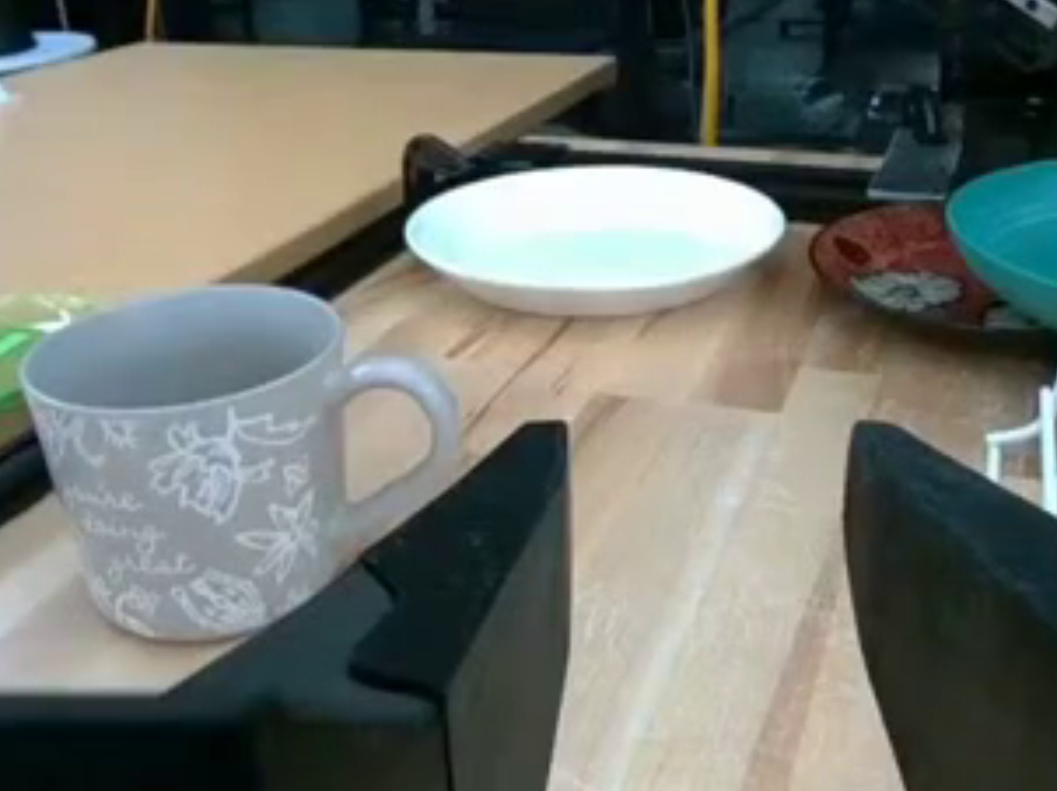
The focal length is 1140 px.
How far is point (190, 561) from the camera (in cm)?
37.0
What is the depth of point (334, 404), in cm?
38.1
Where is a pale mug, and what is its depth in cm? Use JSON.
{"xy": [218, 355], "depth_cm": 42.5}
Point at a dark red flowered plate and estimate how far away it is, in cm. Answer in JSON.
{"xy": [890, 260], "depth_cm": 62.5}
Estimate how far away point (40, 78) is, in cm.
138.3
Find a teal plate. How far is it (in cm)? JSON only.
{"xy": [1030, 215], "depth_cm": 63.6}
